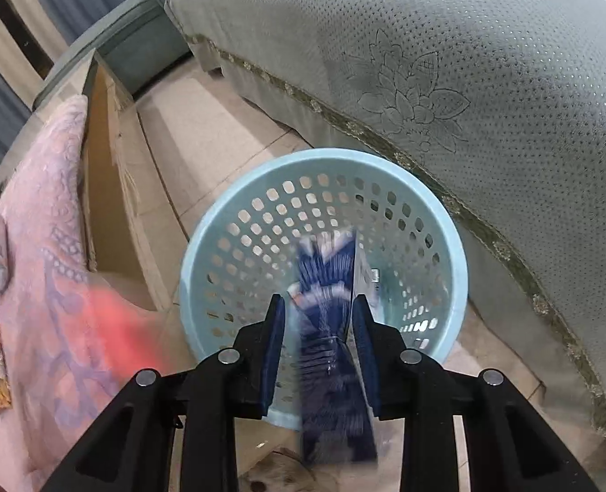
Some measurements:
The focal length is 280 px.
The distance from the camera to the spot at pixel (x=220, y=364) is 7.4 cm.
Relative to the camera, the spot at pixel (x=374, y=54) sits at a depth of 21.0 cm.
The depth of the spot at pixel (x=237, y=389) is 7.0 cm.
